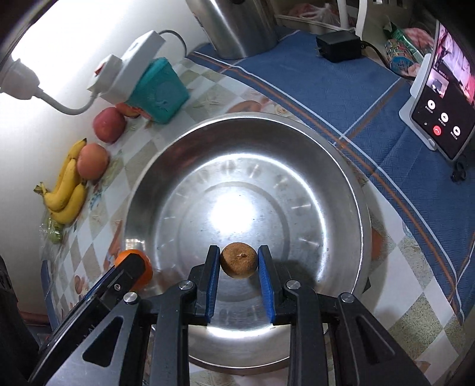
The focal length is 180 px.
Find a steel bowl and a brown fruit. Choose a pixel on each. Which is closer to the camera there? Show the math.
Steel bowl: pixel (258, 178), depth ≈ 16.7 cm
Brown fruit: pixel (238, 259), depth ≈ 11.3 cm
Compare the depths: 11.3 < 16.7
Answer: brown fruit
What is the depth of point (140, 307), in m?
0.062
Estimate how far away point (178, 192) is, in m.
0.194
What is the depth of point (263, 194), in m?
0.162
